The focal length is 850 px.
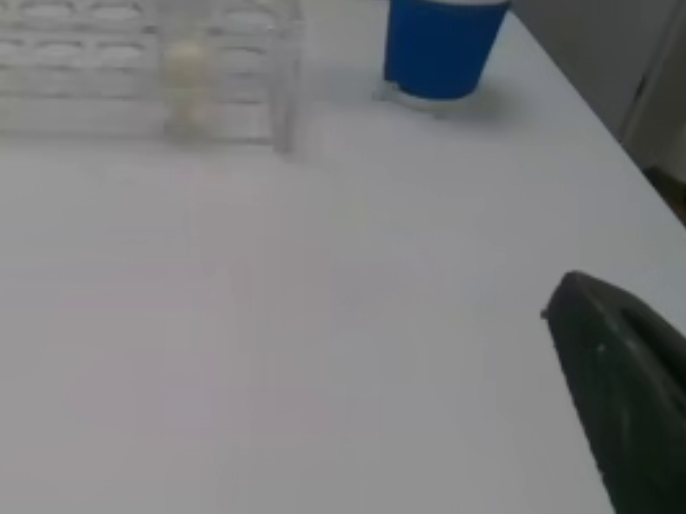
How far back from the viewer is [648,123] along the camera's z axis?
71.27 inches

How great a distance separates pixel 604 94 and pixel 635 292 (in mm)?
1423

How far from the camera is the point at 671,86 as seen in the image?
1789mm

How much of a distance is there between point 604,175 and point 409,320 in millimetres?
189

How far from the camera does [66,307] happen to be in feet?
1.161

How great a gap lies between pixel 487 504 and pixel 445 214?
7.27 inches

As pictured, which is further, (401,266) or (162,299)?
(401,266)

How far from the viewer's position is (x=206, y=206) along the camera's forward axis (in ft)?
1.423

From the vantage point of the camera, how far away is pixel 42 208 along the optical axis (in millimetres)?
410

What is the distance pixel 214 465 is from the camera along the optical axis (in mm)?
301

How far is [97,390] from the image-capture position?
319 millimetres

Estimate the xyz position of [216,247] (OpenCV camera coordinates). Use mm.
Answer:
(-61, -4, 406)

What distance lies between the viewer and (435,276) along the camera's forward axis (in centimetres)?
41.5

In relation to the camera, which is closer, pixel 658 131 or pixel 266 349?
pixel 266 349

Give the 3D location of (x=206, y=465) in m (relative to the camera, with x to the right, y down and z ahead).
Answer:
(-0.049, 0.076, 0.300)

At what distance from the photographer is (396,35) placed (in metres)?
0.541

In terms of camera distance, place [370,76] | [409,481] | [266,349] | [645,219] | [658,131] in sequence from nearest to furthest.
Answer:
[409,481], [266,349], [645,219], [370,76], [658,131]

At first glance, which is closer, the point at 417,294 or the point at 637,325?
the point at 637,325

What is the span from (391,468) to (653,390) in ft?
0.728

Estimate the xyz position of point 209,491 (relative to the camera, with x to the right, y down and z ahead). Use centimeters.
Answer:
(-4.7, 8.3, 29.1)

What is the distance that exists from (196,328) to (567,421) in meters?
0.152

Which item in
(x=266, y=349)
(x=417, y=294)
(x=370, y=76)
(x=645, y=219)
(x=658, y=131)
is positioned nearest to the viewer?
(x=266, y=349)

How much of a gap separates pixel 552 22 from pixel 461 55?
4.090ft
